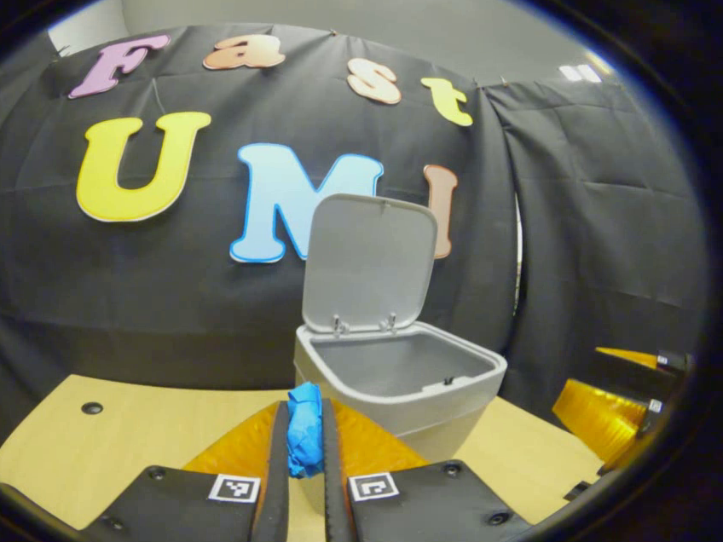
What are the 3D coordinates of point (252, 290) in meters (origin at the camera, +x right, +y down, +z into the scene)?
(-0.257, 0.051, 0.608)

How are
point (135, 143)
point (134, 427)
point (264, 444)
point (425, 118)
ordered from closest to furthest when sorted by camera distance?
point (264, 444)
point (134, 427)
point (135, 143)
point (425, 118)

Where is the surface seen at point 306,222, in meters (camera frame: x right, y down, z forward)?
(-0.132, -0.136, 0.651)

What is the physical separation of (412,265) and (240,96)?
2.130 ft

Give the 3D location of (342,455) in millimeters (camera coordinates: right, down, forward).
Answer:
(-3, 78, 81)

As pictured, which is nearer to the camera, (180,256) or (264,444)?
(264,444)

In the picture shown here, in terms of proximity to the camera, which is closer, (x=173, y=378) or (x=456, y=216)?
(x=173, y=378)

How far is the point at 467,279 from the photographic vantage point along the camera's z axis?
2.959 ft

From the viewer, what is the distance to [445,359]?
0.386 metres

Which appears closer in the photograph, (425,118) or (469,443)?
(469,443)

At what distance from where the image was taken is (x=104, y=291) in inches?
16.43

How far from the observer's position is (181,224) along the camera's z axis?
1.666 feet

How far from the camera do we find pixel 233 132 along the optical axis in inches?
21.34

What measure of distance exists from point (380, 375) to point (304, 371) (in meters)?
0.191

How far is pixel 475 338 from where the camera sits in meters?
0.906

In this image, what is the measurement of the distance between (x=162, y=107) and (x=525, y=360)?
1.388 metres

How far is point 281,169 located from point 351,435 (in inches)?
25.55

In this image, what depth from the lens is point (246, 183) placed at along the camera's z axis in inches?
22.75

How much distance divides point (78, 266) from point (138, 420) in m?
0.433

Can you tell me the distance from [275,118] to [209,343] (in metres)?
0.685

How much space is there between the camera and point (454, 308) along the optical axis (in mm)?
920

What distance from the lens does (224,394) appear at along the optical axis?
1.753ft

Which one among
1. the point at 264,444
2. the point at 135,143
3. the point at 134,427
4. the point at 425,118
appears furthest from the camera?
the point at 425,118
